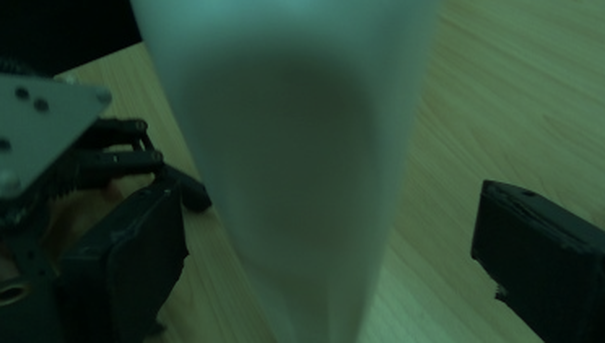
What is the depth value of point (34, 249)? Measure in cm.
16.2 centimetres
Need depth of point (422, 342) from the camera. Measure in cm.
18.6 centimetres
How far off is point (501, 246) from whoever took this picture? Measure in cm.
8.3 centimetres
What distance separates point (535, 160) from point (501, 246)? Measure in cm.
20.8 centimetres
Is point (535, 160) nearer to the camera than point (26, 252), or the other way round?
Point (26, 252)
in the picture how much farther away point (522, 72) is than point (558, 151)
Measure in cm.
5.5 centimetres
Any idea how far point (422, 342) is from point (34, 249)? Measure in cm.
19.8 centimetres
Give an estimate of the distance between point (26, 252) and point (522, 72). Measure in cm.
37.4 centimetres
